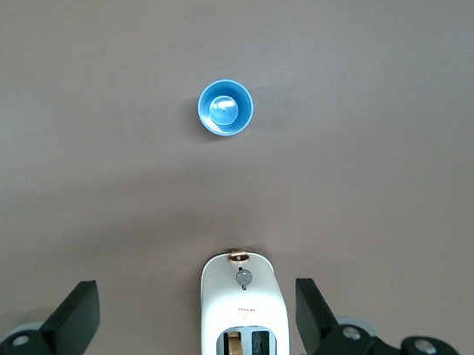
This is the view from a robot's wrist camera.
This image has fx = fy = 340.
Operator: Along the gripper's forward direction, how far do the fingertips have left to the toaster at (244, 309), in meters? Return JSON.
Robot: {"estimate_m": 0.302}
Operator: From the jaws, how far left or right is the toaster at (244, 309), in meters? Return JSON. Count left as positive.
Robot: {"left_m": -0.050}
